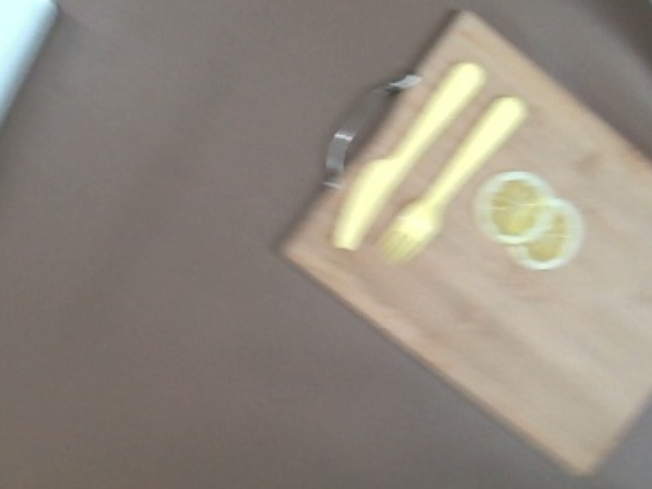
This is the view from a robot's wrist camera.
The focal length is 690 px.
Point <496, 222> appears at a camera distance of 571 mm.
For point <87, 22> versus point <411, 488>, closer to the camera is point <87, 22>.
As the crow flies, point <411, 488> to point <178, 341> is 239 mm.
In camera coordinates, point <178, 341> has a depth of 544 mm.
